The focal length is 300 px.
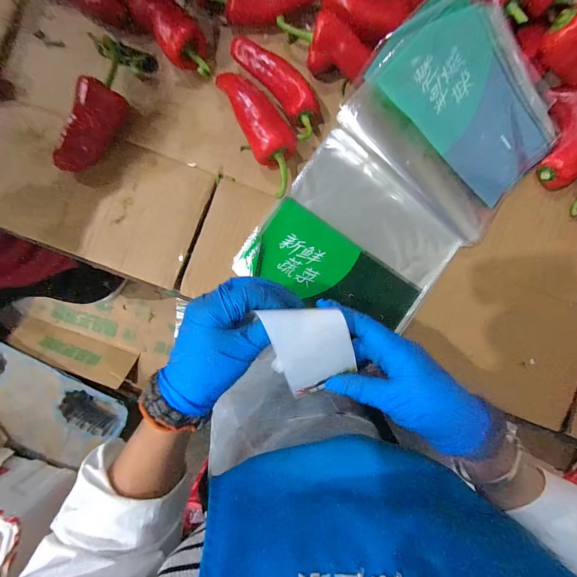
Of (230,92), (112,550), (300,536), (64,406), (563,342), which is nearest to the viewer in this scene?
(300,536)

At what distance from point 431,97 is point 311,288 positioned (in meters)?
0.238

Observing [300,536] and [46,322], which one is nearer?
[300,536]

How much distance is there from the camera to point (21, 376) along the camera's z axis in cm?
110.4

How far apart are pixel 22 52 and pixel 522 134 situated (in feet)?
1.912

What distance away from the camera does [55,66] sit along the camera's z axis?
36.2cm

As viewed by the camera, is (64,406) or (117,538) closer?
(117,538)

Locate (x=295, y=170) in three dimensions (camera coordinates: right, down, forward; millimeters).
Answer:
(8, -140, 359)

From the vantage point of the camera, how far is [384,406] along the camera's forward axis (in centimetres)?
25.1

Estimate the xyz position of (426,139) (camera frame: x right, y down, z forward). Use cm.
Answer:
(14.7, -15.8, 32.1)

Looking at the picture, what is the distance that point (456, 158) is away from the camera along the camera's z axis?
32.7 cm

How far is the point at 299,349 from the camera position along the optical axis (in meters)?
0.246

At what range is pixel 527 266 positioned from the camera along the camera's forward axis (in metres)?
0.356

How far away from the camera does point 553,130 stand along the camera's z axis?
0.332 metres

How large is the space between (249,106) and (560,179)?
0.347m

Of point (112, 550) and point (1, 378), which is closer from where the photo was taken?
point (112, 550)

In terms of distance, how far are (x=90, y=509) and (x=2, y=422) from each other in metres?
1.221

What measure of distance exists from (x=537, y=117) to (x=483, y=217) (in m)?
0.118

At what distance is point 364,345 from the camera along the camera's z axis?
26.7 centimetres

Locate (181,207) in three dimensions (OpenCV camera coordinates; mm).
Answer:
(-126, -97, 359)

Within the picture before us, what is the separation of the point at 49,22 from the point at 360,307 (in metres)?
0.501

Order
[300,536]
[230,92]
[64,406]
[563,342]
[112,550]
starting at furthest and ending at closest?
[64,406] → [563,342] → [230,92] → [112,550] → [300,536]

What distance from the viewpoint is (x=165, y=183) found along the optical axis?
36.2 cm
